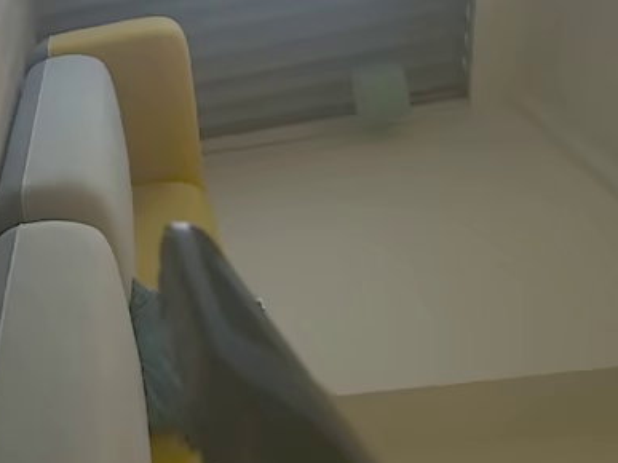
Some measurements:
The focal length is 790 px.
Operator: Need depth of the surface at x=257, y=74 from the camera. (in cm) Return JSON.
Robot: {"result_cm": 413.4}
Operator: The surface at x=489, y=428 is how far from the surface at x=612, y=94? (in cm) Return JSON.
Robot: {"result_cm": 162.7}
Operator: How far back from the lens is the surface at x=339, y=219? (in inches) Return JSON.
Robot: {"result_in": 143.0}
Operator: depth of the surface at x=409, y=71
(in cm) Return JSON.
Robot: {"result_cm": 435.7}
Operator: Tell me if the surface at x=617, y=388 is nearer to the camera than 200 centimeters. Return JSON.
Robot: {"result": false}
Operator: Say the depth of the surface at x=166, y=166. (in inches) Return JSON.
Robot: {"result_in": 126.1}
